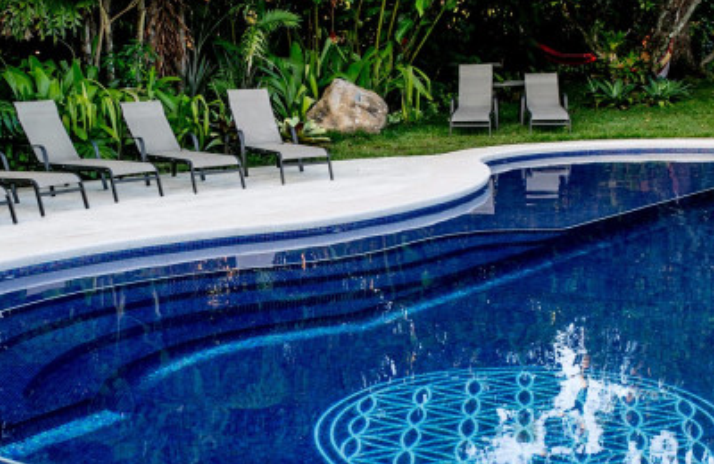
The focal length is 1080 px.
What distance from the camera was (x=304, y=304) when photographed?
6.62m

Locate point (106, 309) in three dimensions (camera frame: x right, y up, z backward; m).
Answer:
(-1.52, -0.47, -6.49)

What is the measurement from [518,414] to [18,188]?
7.36 meters

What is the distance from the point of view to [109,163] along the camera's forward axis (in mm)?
9495

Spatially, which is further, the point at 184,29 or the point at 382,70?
the point at 382,70

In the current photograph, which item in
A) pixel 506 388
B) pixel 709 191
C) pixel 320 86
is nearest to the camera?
pixel 506 388

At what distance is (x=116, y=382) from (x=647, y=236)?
4.87 m

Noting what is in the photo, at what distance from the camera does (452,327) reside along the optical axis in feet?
19.9

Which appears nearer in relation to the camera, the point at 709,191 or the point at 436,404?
the point at 436,404

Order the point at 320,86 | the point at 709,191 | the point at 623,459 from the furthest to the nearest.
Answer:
the point at 320,86 → the point at 709,191 → the point at 623,459

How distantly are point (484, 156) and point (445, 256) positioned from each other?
4685mm

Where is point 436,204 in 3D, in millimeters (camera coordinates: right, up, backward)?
(693, 241, -9456)

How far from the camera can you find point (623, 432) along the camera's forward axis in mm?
4435

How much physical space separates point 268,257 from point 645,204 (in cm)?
393

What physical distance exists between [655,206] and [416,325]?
14.6 feet

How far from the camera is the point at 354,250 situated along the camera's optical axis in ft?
26.4

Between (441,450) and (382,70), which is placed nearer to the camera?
(441,450)

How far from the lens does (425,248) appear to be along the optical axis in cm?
818

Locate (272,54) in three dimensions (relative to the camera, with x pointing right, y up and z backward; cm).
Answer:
(-110, 230, -1397)

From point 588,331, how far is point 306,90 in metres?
8.38

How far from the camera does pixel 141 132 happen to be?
34.2ft

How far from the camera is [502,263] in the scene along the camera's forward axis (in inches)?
303

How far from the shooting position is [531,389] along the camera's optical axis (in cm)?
499
